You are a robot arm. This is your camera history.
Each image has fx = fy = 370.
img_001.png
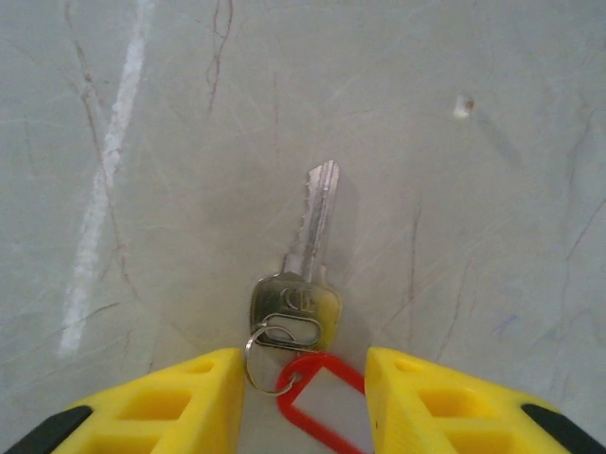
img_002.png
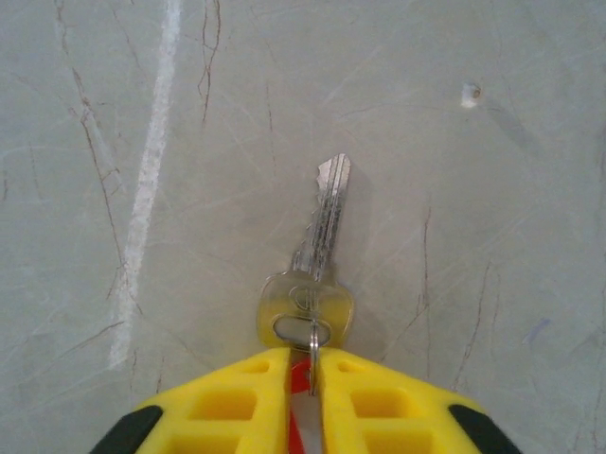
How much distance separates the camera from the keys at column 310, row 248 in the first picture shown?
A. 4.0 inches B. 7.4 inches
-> A.
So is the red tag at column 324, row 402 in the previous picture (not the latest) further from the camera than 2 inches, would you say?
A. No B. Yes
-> B.
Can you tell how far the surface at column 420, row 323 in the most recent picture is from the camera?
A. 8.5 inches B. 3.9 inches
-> B.
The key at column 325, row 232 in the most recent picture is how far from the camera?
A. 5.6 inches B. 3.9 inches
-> B.
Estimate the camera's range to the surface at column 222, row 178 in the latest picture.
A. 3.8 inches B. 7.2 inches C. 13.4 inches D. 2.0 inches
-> A.
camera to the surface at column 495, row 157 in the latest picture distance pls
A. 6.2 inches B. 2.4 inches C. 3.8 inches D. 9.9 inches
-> C.
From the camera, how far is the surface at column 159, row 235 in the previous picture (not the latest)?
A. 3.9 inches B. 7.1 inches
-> A.
